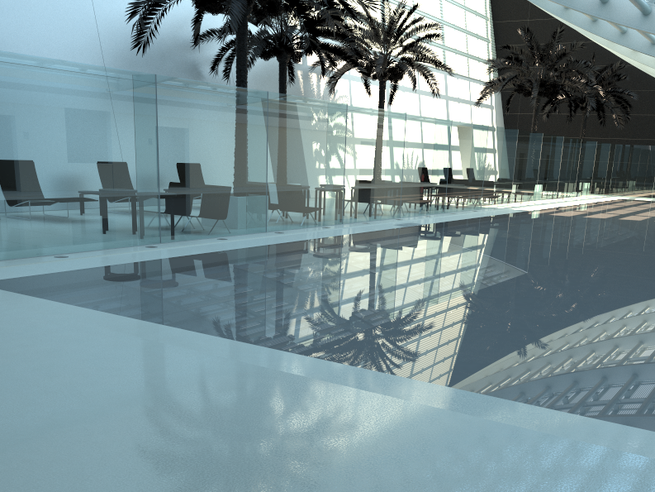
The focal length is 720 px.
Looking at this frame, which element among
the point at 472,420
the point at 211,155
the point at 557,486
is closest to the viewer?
the point at 557,486

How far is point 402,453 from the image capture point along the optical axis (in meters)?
3.85

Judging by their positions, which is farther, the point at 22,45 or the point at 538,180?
the point at 538,180

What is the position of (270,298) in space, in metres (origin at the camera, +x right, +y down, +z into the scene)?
(-0.65, 0.61, 8.23)

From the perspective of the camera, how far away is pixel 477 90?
40589mm

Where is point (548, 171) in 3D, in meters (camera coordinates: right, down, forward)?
(8.96, -2.95, 29.71)

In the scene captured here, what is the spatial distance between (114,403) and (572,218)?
2004 centimetres

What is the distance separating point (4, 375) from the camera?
4984mm

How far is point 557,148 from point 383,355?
86.5 feet

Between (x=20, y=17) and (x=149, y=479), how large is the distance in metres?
16.6

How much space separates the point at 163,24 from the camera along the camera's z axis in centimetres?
2139

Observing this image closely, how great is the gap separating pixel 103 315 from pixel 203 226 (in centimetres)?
610

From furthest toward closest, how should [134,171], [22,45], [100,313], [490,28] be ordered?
1. [490,28]
2. [22,45]
3. [134,171]
4. [100,313]

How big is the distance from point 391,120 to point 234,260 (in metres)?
8.54

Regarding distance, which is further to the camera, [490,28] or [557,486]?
[490,28]

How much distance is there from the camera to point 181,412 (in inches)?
173

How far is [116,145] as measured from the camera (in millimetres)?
11391

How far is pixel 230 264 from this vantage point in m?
10.7

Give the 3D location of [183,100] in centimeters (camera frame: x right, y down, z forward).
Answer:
(-236, -235, 1249)

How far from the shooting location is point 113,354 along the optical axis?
5610 millimetres

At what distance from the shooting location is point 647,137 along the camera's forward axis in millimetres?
39221

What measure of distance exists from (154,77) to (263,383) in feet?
26.6
